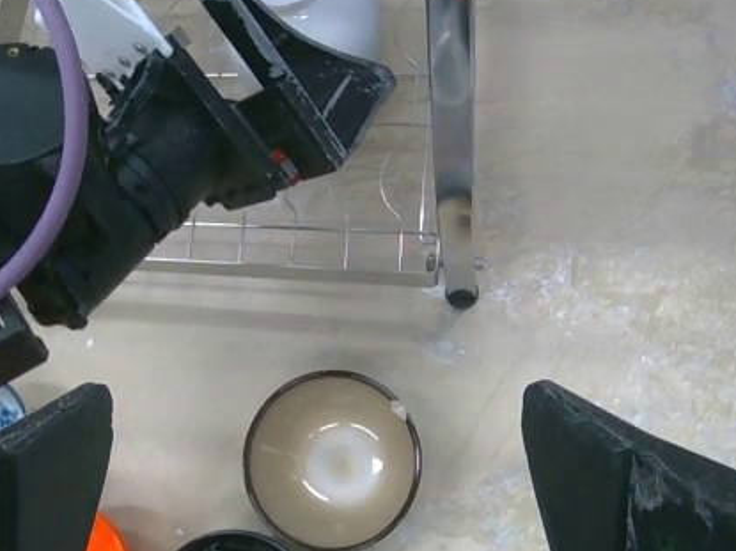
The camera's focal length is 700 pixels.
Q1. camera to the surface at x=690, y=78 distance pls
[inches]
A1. 21.1 inches

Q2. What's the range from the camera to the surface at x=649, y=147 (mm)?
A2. 524 millimetres

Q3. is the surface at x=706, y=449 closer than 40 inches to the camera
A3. yes

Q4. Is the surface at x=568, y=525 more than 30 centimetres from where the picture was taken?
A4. no

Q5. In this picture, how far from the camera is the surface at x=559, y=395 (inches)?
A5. 5.2 inches

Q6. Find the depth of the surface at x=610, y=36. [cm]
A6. 55.7 centimetres

